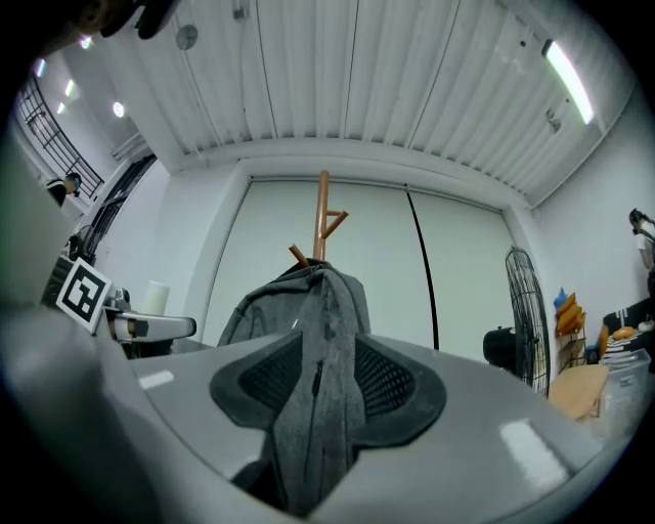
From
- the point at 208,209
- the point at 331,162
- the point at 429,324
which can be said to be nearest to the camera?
the point at 429,324

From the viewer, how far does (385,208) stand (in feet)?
4.495

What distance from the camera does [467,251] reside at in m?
1.223

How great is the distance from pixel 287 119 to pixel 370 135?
856mm

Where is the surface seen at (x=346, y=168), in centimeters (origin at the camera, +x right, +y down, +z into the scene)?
(17.6, -90.0, 140.7)

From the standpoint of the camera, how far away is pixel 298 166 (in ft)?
4.581

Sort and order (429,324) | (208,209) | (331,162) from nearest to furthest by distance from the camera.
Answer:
(429,324), (208,209), (331,162)

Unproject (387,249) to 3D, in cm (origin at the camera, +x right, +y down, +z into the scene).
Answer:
(47.0, -7.7, 119.4)

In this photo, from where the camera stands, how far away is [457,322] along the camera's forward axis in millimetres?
956

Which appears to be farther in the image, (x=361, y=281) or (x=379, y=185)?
(x=379, y=185)

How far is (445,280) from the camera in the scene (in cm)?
109.6

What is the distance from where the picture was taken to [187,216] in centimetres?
106.3

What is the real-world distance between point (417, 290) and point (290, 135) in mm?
1895

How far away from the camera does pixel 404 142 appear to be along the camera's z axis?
1.327m

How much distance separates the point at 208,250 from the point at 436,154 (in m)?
2.452

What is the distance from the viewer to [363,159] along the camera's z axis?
136.2 cm

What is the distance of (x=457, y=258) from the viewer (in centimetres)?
118.6

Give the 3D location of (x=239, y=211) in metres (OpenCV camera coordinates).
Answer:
(-0.835, -0.447, 1.309)

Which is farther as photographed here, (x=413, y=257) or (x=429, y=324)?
(x=413, y=257)

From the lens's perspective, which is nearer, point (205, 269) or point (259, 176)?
point (205, 269)

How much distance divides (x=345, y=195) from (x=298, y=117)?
91.9 centimetres

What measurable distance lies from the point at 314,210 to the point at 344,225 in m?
0.299

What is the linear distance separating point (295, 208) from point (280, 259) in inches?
19.77
